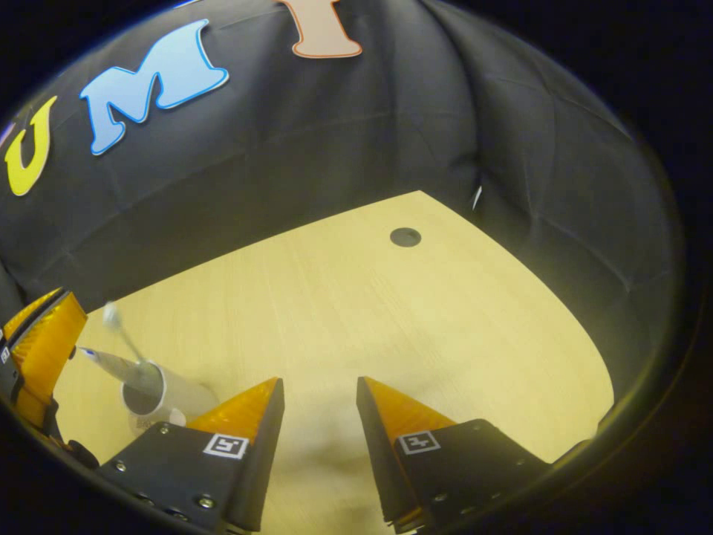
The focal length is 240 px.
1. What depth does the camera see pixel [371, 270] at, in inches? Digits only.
14.1
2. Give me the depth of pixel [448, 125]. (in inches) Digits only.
17.8
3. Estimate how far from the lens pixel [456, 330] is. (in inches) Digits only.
10.3
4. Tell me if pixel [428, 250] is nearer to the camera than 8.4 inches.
No
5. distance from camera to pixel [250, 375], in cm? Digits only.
23.1
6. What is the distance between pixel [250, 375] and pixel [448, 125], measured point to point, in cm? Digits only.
65.6
